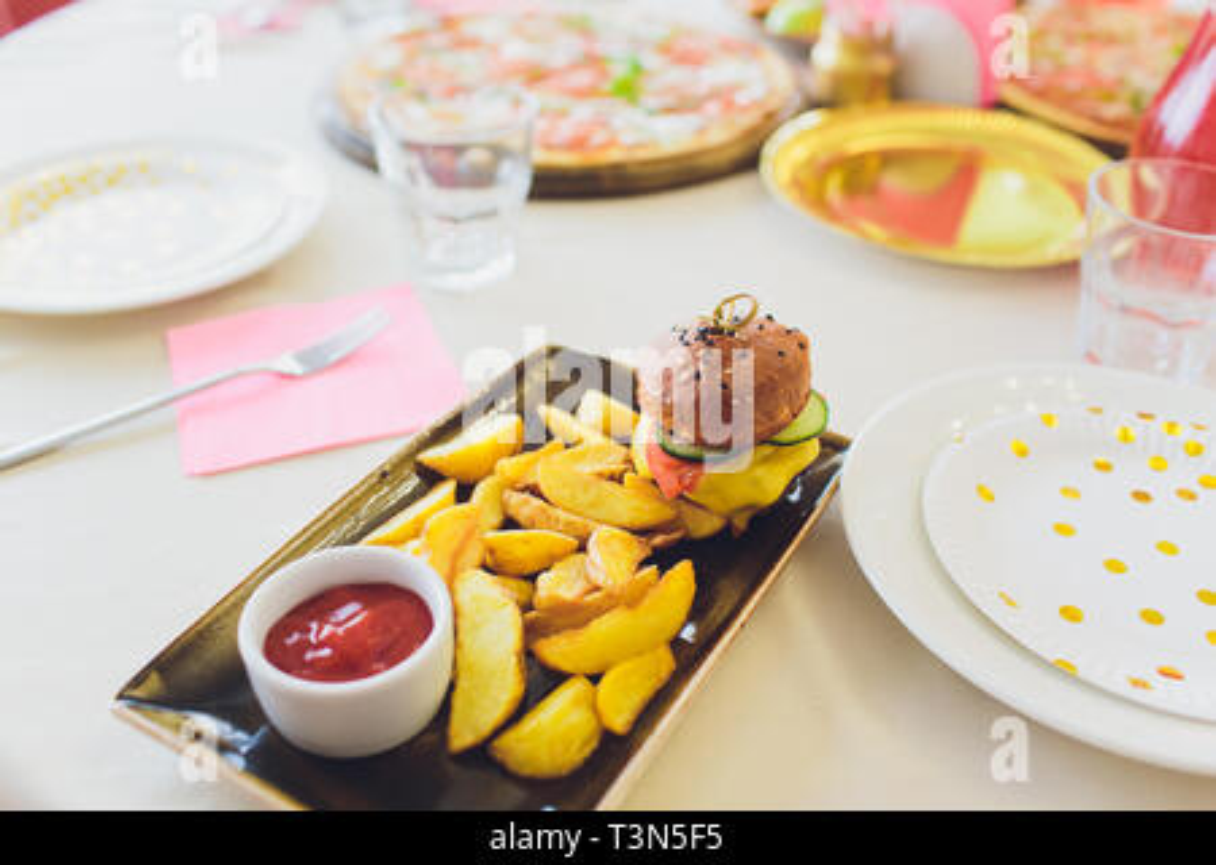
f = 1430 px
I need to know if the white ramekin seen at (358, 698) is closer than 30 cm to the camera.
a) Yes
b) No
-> b
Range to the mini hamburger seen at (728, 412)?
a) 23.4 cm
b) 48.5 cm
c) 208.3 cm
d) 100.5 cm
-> b
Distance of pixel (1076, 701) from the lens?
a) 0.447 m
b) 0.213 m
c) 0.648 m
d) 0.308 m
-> a
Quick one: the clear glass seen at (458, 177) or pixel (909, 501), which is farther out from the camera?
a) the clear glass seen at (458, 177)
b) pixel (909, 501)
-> a
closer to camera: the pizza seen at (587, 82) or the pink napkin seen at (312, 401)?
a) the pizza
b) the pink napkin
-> b
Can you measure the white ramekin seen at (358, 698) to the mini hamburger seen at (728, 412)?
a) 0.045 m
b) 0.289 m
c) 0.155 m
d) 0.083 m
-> c
